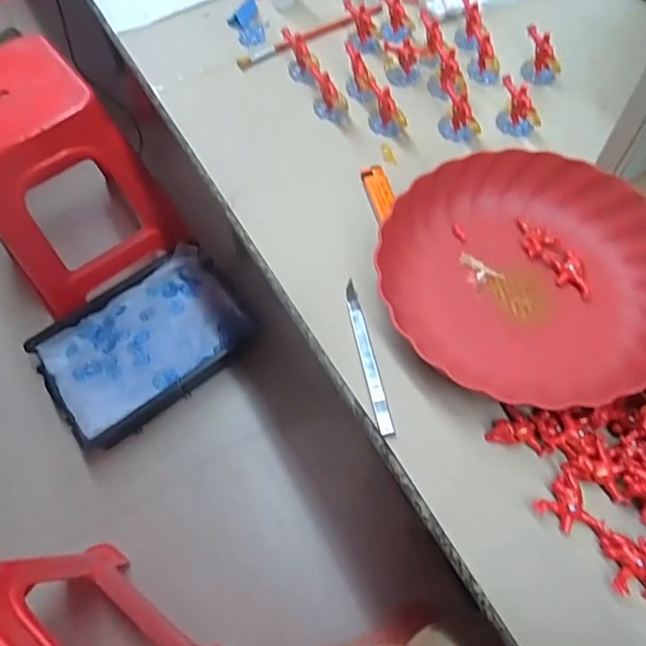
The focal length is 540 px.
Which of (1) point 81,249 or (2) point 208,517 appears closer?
(2) point 208,517

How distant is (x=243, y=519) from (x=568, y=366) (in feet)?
2.90

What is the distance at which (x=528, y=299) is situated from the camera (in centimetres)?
47.4

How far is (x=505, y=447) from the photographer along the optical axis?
0.42m

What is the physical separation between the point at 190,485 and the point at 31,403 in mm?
414

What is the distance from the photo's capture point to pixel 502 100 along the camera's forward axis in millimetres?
591

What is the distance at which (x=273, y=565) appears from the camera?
1116 millimetres

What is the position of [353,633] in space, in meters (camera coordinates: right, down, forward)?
(0.058, 0.597, 1.047)

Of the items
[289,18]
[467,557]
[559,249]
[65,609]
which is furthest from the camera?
[65,609]

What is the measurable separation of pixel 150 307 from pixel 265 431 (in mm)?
403

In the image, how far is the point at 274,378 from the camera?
1.21 metres

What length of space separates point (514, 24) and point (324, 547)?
0.97 m

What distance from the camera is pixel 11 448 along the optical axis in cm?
120.8

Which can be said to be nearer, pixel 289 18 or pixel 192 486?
pixel 289 18

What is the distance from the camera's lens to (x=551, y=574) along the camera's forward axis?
14.86 inches

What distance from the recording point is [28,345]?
4.049 ft

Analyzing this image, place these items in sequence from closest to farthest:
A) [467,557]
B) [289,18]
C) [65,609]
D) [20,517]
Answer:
[467,557] < [289,18] < [65,609] < [20,517]

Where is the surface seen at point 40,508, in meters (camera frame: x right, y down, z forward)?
(-0.608, 0.400, 1.172)

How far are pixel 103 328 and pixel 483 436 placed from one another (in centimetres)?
106.7

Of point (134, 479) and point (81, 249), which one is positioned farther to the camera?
point (81, 249)

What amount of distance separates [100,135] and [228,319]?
461mm

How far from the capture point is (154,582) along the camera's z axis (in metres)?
1.14

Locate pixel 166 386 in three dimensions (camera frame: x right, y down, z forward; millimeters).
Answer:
(-344, 139, 1197)
